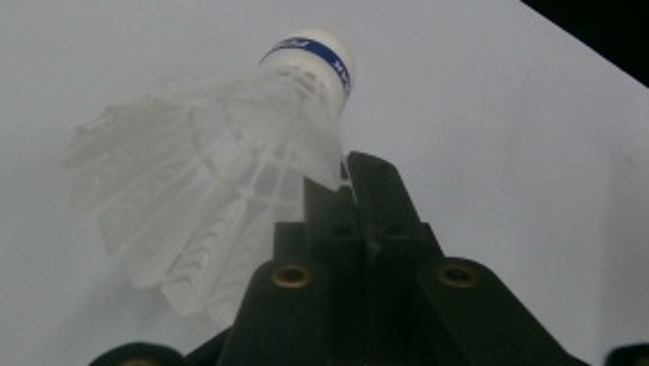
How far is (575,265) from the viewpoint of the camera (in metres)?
0.217

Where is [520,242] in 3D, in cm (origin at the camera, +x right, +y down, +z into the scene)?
(7.9, 2.4, 21.0)

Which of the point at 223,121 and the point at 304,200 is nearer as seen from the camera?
the point at 304,200

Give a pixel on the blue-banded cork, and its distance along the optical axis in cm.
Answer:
(311, 63), 12.7 cm

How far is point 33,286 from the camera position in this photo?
0.418 ft

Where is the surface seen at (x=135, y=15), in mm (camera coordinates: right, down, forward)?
(-73, -65, 188)

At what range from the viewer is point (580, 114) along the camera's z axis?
280 mm

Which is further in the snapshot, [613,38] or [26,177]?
[613,38]

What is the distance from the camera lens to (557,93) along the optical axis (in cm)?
28.2

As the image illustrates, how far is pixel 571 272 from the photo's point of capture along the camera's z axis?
0.214 meters

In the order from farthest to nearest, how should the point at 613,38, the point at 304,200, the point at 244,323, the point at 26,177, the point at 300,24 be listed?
the point at 613,38, the point at 300,24, the point at 26,177, the point at 304,200, the point at 244,323

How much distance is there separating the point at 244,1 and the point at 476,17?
142 mm

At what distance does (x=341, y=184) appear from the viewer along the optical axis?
4.12 inches

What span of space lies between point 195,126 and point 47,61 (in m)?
0.078

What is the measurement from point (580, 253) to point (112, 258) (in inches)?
7.44

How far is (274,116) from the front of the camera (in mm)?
119

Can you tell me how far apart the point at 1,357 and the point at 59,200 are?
0.043 m

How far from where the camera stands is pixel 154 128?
0.122 meters
